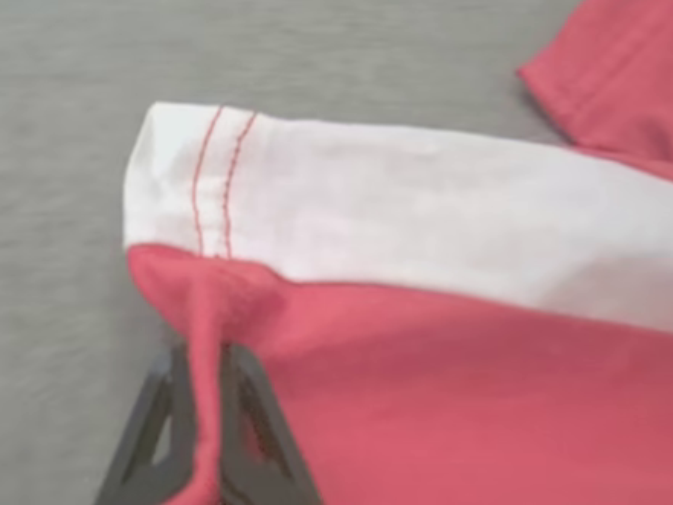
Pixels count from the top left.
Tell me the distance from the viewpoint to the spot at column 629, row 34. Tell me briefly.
19.0 cm, roughly.
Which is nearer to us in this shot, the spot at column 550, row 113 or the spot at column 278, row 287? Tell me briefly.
Pretty sure it's the spot at column 278, row 287.
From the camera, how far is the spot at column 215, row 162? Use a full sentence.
The camera is 12.5 cm from the spot at column 215, row 162.
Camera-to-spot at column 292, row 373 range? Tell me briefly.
Roughly 11.4 cm.
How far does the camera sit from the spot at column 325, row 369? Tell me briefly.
11.6 cm, roughly.
